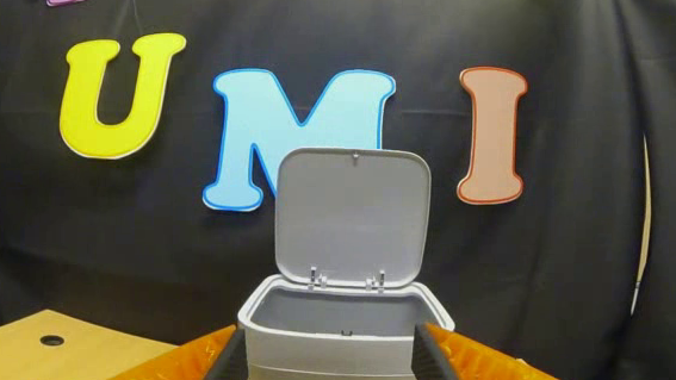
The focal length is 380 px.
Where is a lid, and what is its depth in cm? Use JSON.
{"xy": [354, 192], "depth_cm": 46.2}
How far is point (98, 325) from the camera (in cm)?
71.4
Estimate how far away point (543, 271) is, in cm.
68.7
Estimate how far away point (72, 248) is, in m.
0.69
